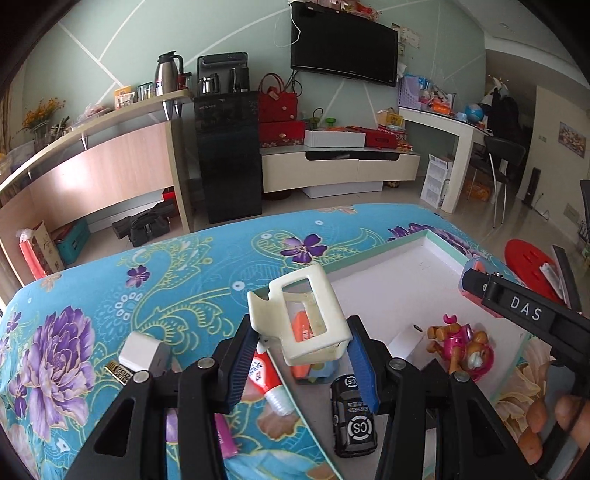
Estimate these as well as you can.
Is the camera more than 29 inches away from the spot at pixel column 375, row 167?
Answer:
yes
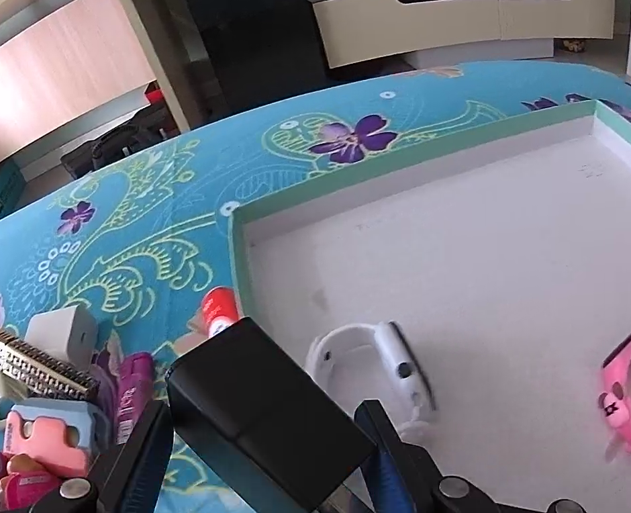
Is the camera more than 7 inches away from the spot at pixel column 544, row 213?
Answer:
yes
